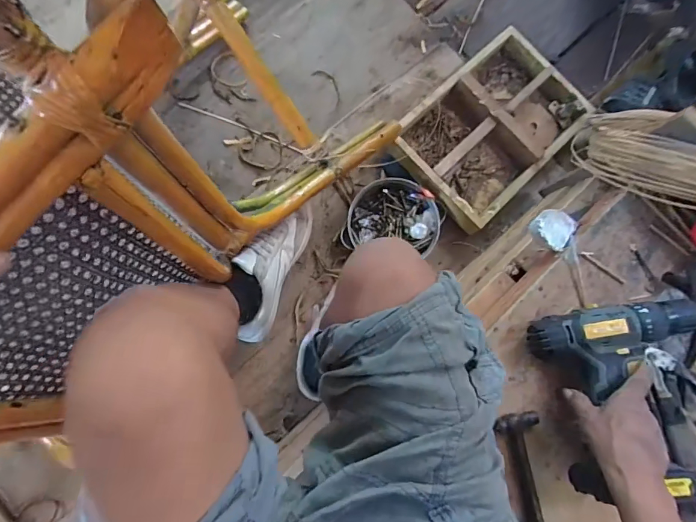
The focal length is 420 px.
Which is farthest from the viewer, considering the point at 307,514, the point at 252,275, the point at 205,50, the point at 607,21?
the point at 607,21

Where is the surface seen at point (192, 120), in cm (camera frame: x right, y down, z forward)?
(-30.6, -27.6, 82.0)

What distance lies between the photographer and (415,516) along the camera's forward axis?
0.35m

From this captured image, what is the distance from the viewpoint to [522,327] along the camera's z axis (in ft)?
1.74

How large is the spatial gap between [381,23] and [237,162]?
16.22 inches

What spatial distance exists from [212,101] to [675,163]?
773mm

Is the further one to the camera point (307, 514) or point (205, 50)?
point (205, 50)

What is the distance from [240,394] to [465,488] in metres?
0.52

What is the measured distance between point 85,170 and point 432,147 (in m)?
0.67

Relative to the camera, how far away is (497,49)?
2.877 feet

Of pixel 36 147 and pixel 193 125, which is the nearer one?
pixel 36 147

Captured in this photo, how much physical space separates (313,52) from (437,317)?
2.375 feet

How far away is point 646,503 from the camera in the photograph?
36.4 centimetres

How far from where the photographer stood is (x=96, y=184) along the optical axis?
0.950ft

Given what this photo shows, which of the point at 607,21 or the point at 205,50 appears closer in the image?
the point at 205,50

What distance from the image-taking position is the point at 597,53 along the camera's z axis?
0.94m

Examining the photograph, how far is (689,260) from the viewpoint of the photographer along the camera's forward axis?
1.783ft

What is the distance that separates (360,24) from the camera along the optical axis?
2.870 feet

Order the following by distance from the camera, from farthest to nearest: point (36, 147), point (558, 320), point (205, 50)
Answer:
point (205, 50) → point (558, 320) → point (36, 147)

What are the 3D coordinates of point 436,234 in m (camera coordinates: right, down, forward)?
(0.165, -0.049, 0.777)

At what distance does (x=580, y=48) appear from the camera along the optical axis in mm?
944

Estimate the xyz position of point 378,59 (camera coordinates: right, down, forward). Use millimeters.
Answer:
(63, -418, 864)

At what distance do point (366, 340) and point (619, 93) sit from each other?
787 millimetres
